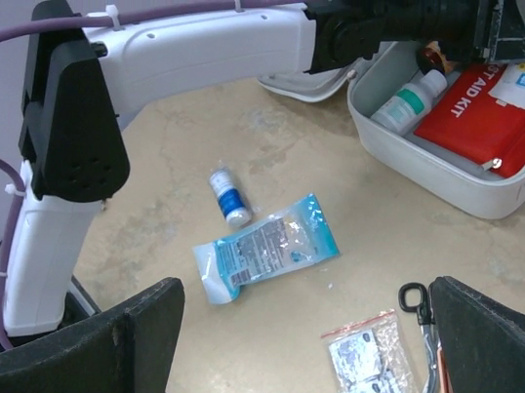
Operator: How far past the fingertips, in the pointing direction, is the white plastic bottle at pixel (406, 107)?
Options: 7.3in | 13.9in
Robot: 13.9in
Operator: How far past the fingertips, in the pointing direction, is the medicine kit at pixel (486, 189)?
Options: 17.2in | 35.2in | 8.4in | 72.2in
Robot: 8.4in
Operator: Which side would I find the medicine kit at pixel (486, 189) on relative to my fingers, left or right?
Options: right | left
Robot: right
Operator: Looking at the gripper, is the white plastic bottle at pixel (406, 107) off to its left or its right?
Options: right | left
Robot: right
